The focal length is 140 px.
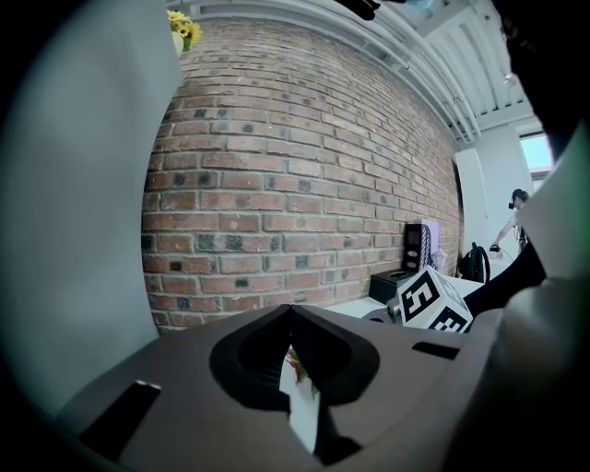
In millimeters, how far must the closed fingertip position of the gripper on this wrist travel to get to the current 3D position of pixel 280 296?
328

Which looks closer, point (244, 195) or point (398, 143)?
point (244, 195)

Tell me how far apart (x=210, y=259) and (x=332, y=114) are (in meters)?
0.673

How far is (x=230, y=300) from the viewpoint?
1.189ft

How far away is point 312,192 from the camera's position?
426 millimetres

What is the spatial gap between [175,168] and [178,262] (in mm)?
267

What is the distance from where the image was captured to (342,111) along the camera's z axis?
45.7 centimetres

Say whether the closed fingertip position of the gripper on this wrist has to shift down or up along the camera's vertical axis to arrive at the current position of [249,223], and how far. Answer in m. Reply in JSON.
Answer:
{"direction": "up", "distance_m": 0.086}

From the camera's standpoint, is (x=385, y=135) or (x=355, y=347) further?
(x=385, y=135)

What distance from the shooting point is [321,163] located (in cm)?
43.2

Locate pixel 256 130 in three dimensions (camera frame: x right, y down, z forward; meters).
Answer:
(-0.114, -0.327, 0.366)

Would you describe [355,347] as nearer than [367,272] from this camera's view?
Yes

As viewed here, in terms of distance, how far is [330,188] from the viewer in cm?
44.4

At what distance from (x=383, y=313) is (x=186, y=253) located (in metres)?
0.470

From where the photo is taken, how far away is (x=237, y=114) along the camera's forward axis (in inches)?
13.57

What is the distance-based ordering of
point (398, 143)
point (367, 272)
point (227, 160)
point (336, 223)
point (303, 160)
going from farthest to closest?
point (398, 143)
point (367, 272)
point (336, 223)
point (303, 160)
point (227, 160)

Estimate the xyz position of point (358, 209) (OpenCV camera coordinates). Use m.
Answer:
(0.237, -0.094, 0.481)

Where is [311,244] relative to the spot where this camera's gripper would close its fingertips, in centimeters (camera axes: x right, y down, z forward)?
(4.7, -2.4, 31.9)

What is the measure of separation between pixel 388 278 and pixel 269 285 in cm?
42.1

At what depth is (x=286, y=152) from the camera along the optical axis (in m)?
0.394

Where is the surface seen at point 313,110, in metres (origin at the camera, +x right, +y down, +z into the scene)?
(0.077, -0.474, 0.419)

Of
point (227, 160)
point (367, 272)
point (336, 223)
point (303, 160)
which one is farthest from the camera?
point (367, 272)

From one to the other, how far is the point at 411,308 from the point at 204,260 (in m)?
0.439

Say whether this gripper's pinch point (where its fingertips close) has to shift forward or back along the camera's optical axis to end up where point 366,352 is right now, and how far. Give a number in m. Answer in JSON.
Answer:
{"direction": "back", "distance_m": 0.066}

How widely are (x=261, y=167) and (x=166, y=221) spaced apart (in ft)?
1.020

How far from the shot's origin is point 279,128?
0.386 m

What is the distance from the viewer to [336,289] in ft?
1.526
